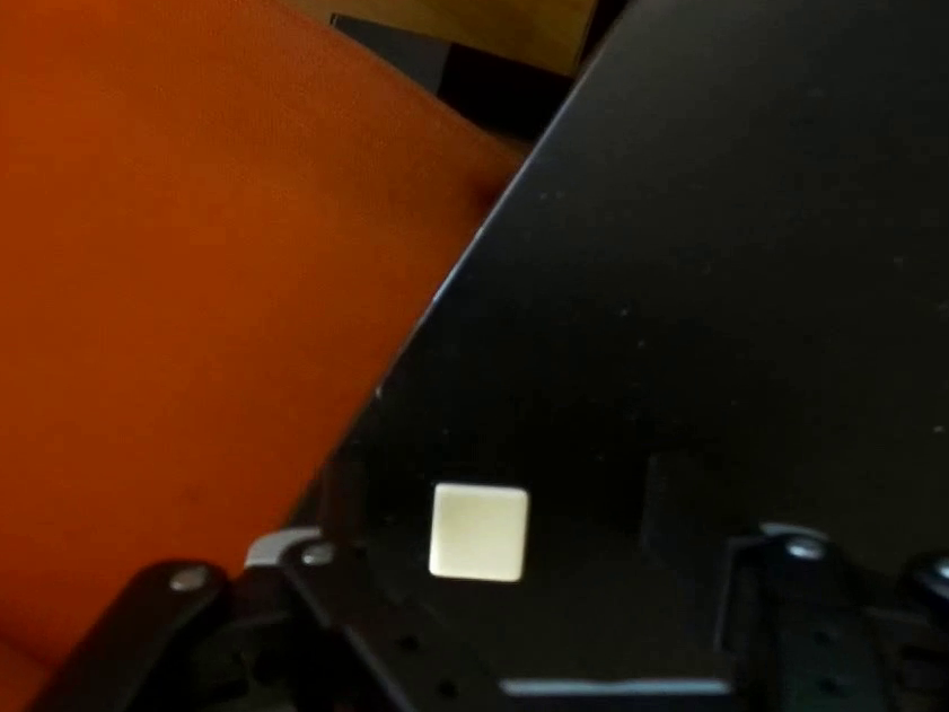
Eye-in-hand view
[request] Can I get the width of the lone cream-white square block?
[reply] ~2 centimetres
